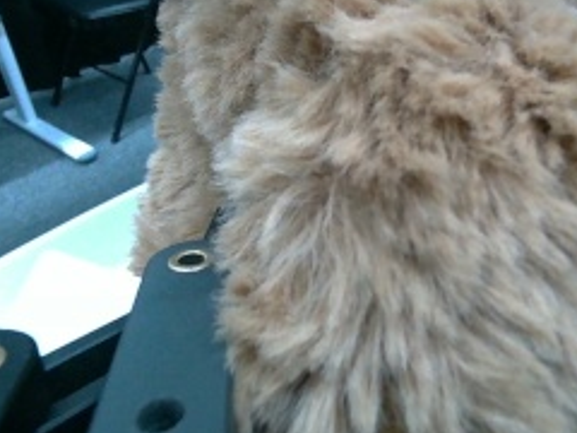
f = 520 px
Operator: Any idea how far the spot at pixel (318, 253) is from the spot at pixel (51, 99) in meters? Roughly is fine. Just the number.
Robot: 2.35
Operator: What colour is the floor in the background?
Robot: Bluish grey
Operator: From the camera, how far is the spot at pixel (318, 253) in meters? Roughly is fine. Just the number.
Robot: 0.06
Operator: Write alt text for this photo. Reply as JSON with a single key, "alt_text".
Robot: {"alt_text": "Close-up of something fluffy next to dark gripper parts, with a pale surface and furniture legs in the background."}
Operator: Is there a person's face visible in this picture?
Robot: No, there is no face in view.
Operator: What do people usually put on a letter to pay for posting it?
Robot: A postage stamp
